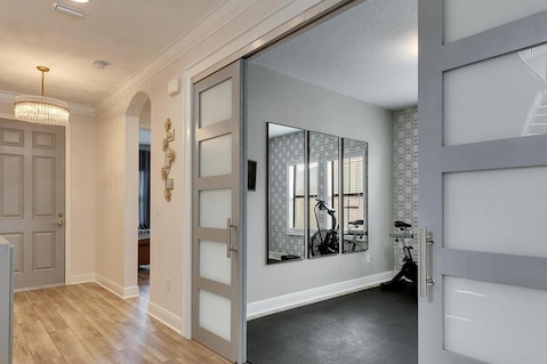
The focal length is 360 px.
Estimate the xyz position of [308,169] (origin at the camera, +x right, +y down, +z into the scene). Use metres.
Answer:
(0.44, -0.15, 4.42)

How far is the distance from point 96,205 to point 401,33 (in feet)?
15.8

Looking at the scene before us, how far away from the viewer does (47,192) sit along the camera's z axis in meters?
5.41

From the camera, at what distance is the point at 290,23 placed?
7.60ft

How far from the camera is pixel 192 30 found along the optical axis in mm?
3245

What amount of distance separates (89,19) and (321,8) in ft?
6.77

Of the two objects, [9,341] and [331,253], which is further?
[331,253]

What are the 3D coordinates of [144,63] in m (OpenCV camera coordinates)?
(-1.35, -1.25, 4.01)

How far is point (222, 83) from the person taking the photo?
3019 millimetres

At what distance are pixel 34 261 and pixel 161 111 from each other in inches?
126

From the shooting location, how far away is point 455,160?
143 cm

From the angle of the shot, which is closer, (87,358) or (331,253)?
(87,358)

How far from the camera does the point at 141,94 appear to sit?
172 inches

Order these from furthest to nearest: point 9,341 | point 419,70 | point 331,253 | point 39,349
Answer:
point 331,253
point 39,349
point 9,341
point 419,70

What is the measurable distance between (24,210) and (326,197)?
419cm

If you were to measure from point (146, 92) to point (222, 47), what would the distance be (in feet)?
5.32

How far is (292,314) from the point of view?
3845 millimetres

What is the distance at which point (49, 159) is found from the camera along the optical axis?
5.45 meters

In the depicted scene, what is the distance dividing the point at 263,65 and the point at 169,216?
1891 mm

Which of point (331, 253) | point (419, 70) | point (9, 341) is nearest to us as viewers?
point (419, 70)

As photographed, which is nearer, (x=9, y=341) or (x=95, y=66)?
(x=9, y=341)

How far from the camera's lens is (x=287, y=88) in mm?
4312

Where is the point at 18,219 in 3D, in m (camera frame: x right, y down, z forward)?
(-3.51, 0.53, 5.20)
